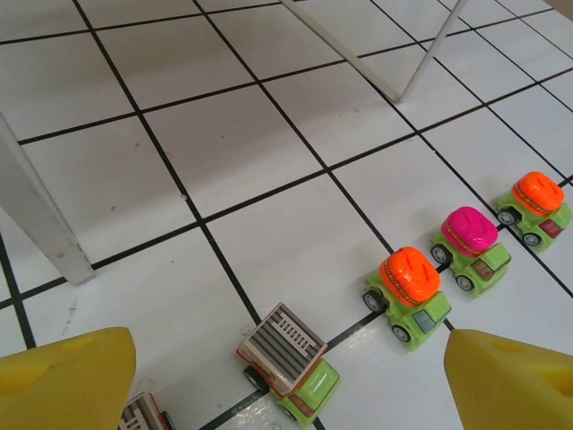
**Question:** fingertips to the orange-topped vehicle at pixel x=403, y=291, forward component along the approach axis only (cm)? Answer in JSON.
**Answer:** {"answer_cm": 8.1}

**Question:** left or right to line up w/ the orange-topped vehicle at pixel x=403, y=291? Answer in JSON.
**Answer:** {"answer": "right"}

